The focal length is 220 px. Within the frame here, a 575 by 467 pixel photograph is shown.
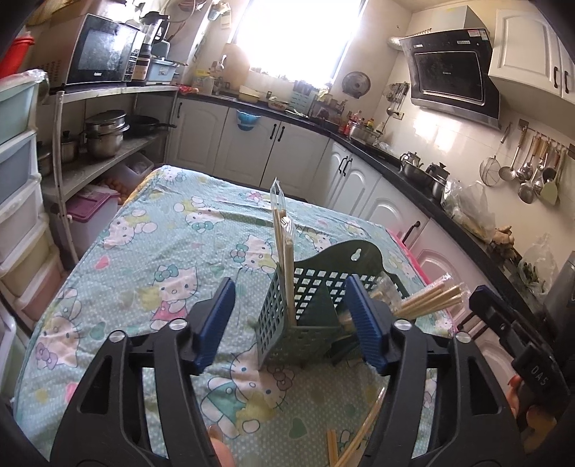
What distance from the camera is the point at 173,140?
1.495m

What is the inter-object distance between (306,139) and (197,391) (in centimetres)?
173.6

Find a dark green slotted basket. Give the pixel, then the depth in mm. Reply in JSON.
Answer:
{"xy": [320, 287], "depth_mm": 256}

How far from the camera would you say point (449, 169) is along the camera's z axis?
111.4 centimetres

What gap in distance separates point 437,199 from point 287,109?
64.33 inches

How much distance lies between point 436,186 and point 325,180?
946 millimetres

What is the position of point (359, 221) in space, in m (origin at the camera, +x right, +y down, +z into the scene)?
(0.245, -0.029, 0.723)

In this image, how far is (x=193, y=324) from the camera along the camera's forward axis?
0.074 meters

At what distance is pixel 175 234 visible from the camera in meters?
0.372

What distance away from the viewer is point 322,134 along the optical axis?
164.5 centimetres

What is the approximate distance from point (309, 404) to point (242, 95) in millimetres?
2064

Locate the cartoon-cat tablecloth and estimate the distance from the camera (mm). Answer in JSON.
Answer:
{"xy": [161, 252], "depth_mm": 326}

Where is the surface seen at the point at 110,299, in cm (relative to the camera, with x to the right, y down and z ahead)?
(-23.8, 9.4, 21.8)

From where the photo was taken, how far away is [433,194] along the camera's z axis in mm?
771

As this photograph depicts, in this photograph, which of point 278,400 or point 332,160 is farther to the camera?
point 332,160

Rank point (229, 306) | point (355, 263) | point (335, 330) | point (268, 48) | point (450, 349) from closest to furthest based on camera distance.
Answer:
point (450, 349) → point (229, 306) → point (335, 330) → point (355, 263) → point (268, 48)

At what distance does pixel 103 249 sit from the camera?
271 mm

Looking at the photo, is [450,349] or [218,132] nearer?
[450,349]

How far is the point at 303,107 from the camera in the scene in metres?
1.955
